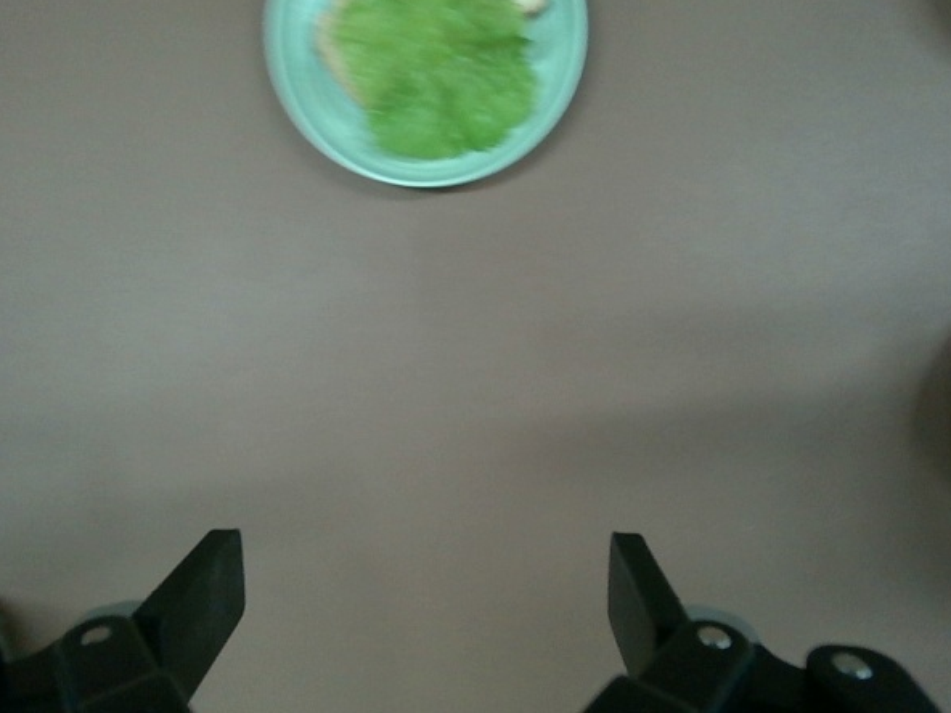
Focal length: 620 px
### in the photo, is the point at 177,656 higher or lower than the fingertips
lower

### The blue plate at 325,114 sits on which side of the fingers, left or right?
left

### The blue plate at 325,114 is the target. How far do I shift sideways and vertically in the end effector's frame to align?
left 0.079 metres and up 0.182 metres

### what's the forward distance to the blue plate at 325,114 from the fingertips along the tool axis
0.251 metres

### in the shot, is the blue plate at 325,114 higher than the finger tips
yes

